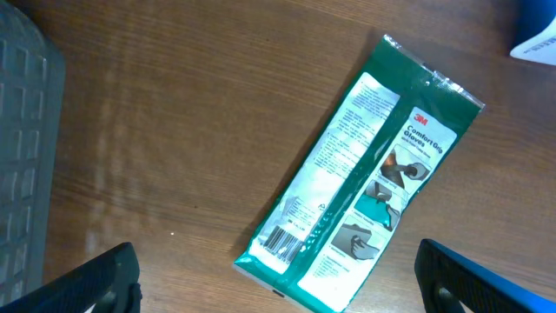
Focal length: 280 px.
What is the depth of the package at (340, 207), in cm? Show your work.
Physical size ≈ 31.1 cm
Endpoints: (281, 295), (433, 71)
Size in pixels = √((433 − 281)² + (295 − 71)²) = 271 px
Distance = focal length × physical size ÷ size in pixels = 280 × 31.1 ÷ 271 = 32.1 cm
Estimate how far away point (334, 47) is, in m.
0.325
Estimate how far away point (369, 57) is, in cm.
32.4
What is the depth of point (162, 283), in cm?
32.7
